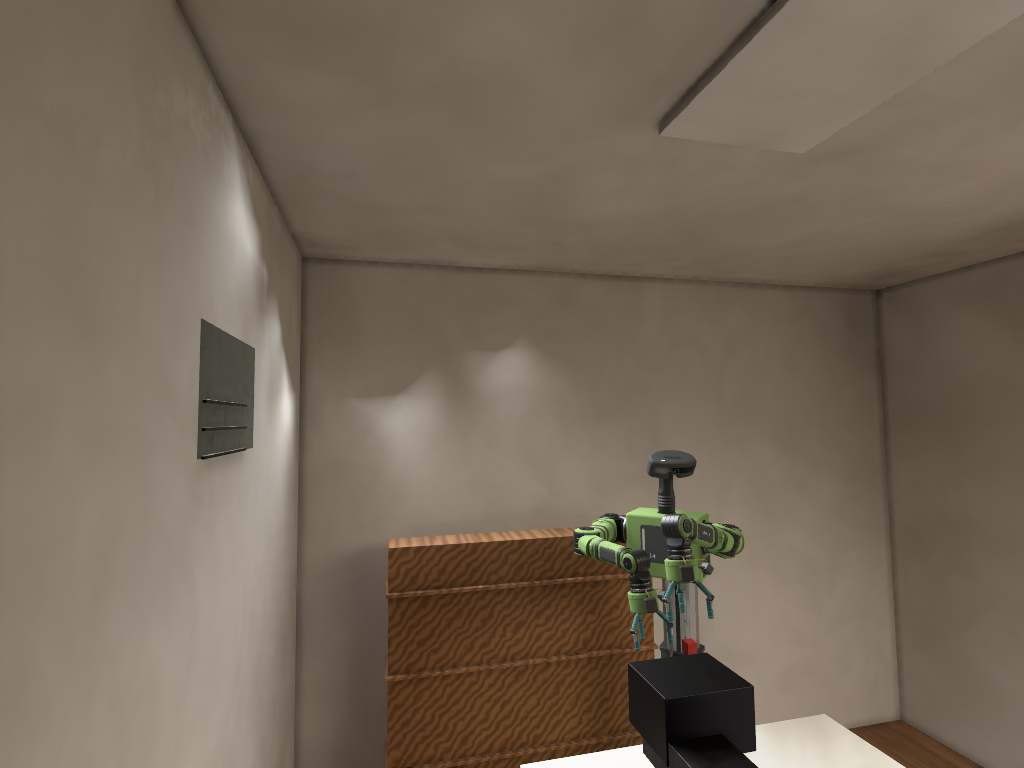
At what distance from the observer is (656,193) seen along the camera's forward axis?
1.845m

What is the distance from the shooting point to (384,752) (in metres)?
2.457

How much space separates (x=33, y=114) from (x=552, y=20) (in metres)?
0.859

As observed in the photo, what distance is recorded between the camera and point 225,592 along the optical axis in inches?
51.70

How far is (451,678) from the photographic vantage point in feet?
7.379

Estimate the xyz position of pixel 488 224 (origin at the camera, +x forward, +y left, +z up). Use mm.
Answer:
(2122, 93, 632)

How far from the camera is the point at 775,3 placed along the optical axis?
991mm

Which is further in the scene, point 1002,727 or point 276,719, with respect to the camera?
point 1002,727

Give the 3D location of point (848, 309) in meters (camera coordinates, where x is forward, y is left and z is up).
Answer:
(3.242, -2.039, 0.451)

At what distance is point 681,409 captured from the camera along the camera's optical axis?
115.43 inches

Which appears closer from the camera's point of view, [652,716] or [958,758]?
[652,716]

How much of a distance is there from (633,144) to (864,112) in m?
0.559

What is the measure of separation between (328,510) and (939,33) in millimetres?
2543

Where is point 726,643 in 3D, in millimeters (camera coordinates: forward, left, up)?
(2902, -1163, -1407)

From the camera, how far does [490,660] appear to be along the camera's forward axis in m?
2.292

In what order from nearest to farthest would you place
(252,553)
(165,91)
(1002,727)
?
(165,91) < (252,553) < (1002,727)

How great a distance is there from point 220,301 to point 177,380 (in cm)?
32.8

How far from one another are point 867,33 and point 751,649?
115.08 inches

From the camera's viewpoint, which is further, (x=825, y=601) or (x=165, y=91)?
(x=825, y=601)

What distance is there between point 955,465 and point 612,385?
1868 mm

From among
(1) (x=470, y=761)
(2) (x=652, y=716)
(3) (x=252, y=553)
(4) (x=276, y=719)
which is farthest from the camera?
(1) (x=470, y=761)

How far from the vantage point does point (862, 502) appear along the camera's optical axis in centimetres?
317.2

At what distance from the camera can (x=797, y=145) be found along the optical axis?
146.9 cm
